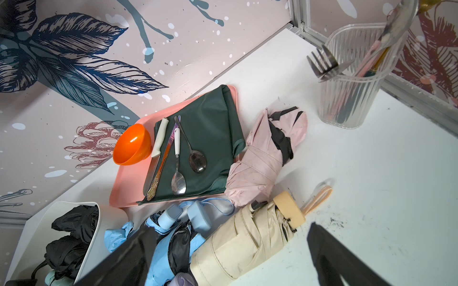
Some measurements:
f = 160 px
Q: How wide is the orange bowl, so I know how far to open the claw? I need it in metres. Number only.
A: 0.118
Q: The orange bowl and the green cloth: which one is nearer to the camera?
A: green cloth
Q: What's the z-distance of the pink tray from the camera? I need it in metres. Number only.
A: 0.428
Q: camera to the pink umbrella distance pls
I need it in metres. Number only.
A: 0.257
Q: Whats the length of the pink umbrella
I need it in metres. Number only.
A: 0.176
